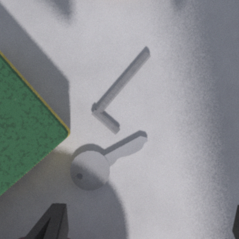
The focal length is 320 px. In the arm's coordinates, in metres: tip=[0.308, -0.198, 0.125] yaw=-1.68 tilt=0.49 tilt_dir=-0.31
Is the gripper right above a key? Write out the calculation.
Key: at (100, 164)
Going straight down, the gripper lands at: (123, 174)
Gap right in the image ≈ -0.015 m
Gap up in the image ≈ 0.006 m
Image right, in the arm's axes = (cos(yaw), sin(yaw)) = (cos(-1.68), sin(-1.68)) = (-0.109, -0.994)
Image up, in the arm's axes = (-sin(yaw), cos(yaw)) = (0.994, -0.109)
Move = gap right · image right + gap up · image up = -0.015 · (-0.109, -0.994) + 0.006 · (0.994, -0.109) = (0.008, 0.014) m
Goal = tip + move = (0.308, -0.198) + (0.008, 0.014) = (0.316, -0.184) m
Length of the move = √(0.008² + 0.014²) = 0.016 m
Lined up (within 0.02 m)? 0.016 < 0.02, so yes
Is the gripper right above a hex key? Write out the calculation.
Hex key: at (116, 92)
Going straight down, the gripper lands at: (123, 174)
Gap right in the image ≈ -0.006 m
Gap up in the image ≈ 0.053 m
Image right, in the arm's axes = (cos(yaw), sin(yaw)) = (cos(-1.68), sin(-1.68)) = (-0.109, -0.994)
Image up, in the arm's axes = (-sin(yaw), cos(yaw)) = (0.994, -0.109)
Move = gap right · image right + gap up · image up = -0.006 · (-0.109, -0.994) + 0.053 · (0.994, -0.109) = (0.053, 0.000) m
Goal = tip + move = (0.308, -0.198) + (0.053, 0.000) = (0.361, -0.198) m
Length of the move = √(0.053² + 0.000²) = 0.053 m
Lined up (within 0.02 m)? 0.053 ≥ 0.02, so no
